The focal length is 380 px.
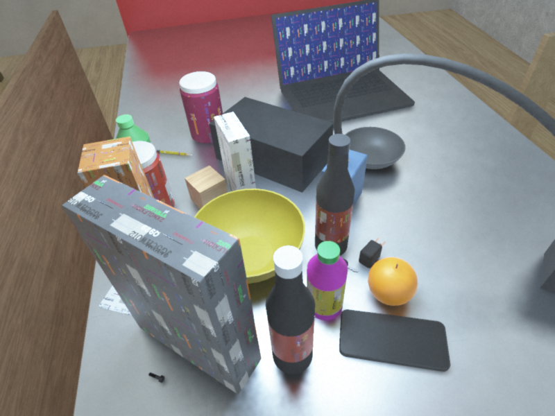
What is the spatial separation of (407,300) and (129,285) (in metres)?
0.394

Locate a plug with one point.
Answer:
[370, 253]

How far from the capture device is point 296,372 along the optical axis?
52.9cm

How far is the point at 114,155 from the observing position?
563mm

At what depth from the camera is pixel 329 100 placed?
1.027 meters

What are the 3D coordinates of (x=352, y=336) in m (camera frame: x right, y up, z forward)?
(0.111, -0.190, 0.558)

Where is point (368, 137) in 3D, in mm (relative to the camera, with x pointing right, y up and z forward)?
(213, 166, 887)

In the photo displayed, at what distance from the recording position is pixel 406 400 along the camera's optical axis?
1.642 feet

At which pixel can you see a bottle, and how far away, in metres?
(335,196), 0.569 metres

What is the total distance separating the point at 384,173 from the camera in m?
0.823

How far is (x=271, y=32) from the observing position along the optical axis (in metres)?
1.416

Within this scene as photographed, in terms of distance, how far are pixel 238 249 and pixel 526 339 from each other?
46.8cm

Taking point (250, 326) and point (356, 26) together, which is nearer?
point (250, 326)

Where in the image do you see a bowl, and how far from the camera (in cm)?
[377, 145], 88.2 cm

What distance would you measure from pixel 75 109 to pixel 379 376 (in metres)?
1.379

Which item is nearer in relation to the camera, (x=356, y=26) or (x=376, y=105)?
(x=376, y=105)

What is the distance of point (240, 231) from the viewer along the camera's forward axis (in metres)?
0.714

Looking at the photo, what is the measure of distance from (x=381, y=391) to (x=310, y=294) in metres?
0.189

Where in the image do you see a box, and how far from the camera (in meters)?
(235, 152), 0.674 meters

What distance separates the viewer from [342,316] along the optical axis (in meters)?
0.581

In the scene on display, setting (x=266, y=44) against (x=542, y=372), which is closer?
(x=542, y=372)
